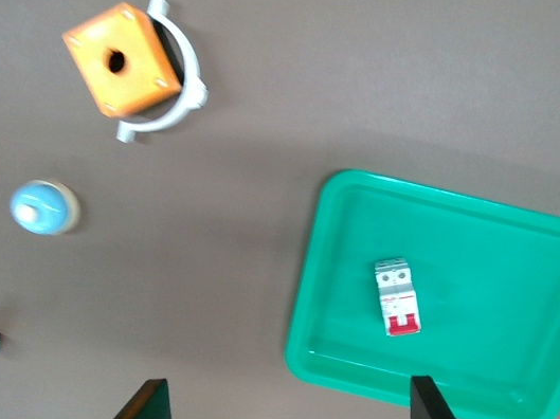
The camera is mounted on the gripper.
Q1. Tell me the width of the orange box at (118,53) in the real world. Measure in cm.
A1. 7.9

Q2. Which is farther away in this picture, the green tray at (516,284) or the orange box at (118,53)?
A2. green tray

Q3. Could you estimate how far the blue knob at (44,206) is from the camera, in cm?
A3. 45.9

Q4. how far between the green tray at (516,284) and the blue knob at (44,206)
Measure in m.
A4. 0.544

